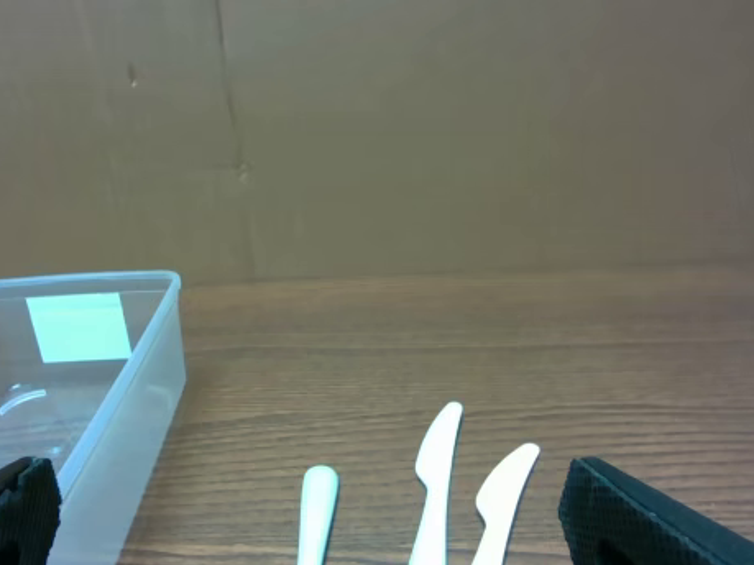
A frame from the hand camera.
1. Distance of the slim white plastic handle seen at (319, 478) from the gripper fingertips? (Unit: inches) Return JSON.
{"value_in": 10.5}
